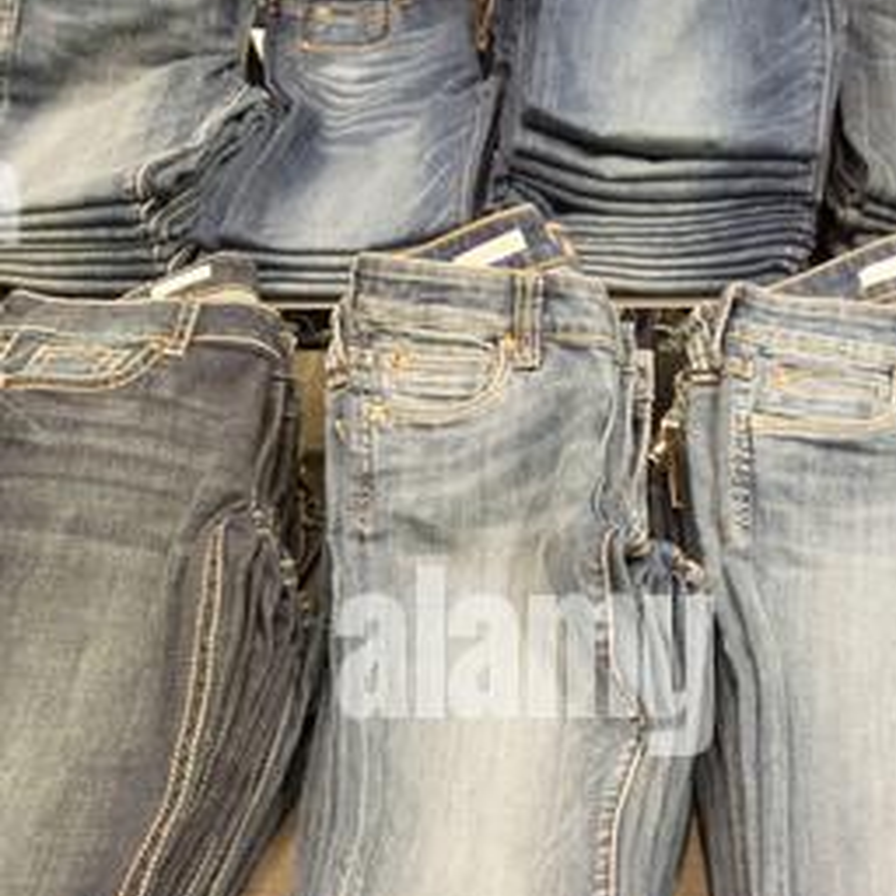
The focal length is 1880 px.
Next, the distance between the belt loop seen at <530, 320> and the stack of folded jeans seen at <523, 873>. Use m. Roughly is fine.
0.34

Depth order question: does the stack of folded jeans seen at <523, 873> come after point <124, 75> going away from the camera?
Nope.

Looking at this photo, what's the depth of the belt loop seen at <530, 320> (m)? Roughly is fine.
1.10

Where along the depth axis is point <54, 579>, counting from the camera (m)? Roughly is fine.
1.09

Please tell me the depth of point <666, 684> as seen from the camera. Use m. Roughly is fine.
1.03

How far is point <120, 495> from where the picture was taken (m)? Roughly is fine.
1.10

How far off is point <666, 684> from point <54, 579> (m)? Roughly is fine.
0.36

